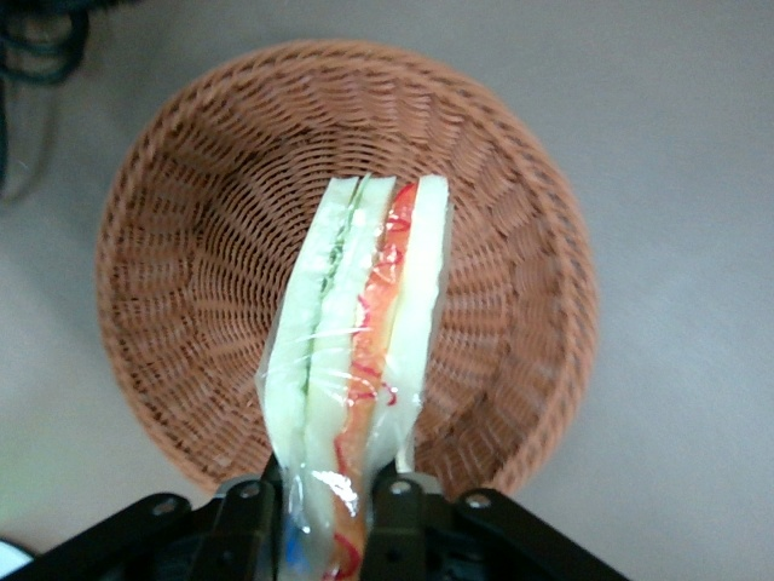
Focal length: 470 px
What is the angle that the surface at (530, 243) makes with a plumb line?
29°
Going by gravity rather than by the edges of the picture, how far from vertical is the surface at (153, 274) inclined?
28°
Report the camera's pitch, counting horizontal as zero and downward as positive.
75°
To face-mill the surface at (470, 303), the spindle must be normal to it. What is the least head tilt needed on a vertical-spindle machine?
12°
